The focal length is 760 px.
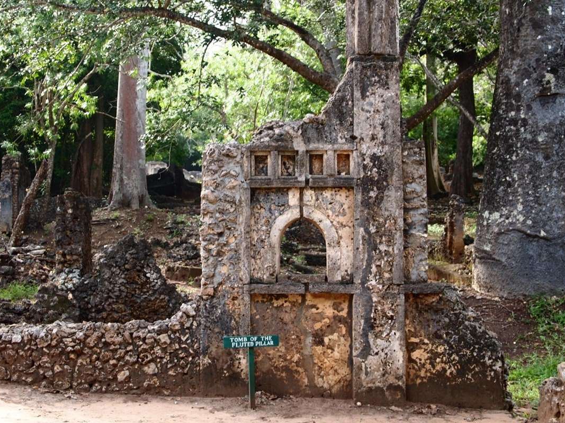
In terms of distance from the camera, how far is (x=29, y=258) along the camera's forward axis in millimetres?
14655

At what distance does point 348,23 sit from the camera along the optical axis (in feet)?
23.9

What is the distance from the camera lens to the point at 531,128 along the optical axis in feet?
35.8

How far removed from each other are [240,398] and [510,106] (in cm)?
652

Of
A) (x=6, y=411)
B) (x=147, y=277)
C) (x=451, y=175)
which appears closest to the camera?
(x=6, y=411)

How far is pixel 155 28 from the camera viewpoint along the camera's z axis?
12.7 m

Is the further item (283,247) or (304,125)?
(283,247)

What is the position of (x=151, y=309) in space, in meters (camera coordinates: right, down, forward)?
(-1.72, 1.29, 10.00)

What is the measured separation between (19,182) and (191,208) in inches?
213

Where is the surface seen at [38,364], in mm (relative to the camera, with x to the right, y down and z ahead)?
(-2212, 1384, 6870)

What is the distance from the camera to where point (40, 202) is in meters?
19.3

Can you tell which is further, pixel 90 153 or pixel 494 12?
pixel 90 153

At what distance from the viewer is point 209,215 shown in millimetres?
6780

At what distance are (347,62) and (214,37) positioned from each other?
609 cm

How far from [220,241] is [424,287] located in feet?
6.12

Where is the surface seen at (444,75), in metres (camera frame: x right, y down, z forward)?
(4.46, -3.76, 21.10)

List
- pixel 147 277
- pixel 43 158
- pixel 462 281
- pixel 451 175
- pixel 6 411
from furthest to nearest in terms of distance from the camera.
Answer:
pixel 451 175 > pixel 43 158 > pixel 462 281 > pixel 147 277 > pixel 6 411

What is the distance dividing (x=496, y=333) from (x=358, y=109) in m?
4.55

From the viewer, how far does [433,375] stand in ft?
22.4

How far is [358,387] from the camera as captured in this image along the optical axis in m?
6.80

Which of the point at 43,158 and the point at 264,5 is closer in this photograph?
the point at 264,5

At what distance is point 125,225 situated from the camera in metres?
18.2

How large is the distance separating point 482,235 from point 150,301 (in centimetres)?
496
